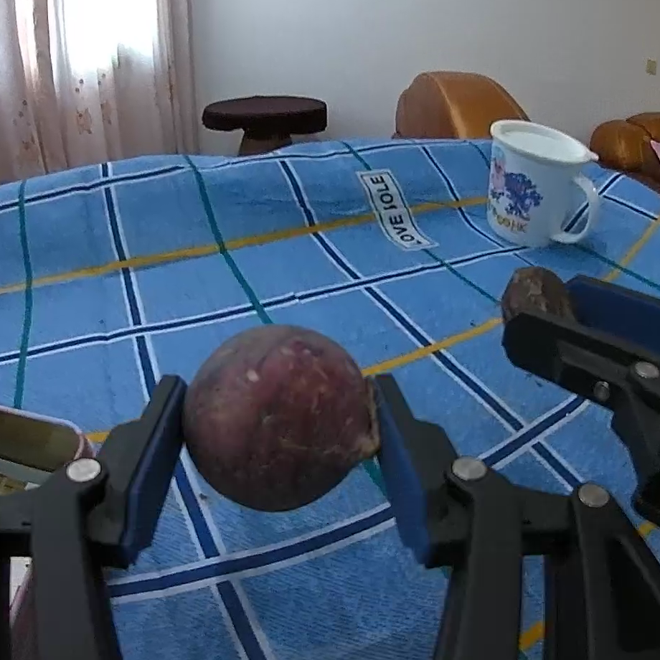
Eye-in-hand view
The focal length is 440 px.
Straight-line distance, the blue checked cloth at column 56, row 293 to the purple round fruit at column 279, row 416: 25.6 centimeters.
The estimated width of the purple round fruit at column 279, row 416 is 4.7 centimeters.
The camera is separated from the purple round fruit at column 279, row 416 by 9.2 centimeters.
